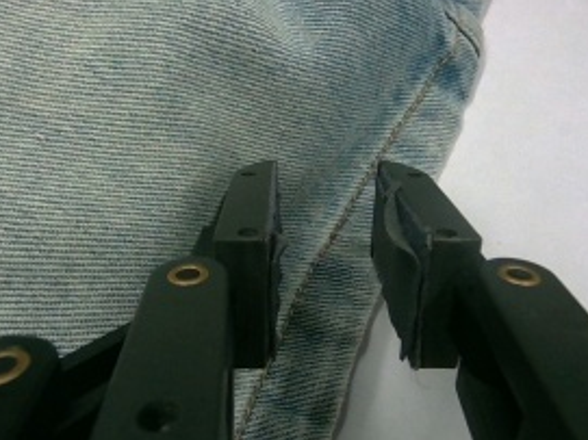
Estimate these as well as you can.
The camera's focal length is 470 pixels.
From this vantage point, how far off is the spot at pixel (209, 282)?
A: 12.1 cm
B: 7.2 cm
B
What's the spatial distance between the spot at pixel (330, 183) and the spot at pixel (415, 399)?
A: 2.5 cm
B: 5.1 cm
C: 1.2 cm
B
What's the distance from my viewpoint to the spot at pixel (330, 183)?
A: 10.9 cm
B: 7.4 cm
A
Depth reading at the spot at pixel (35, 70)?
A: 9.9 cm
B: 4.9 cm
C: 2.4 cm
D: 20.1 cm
A
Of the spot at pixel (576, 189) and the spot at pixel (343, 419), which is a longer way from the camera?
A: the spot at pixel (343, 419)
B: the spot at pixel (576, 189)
B
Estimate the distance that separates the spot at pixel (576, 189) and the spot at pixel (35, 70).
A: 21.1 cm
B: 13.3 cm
B
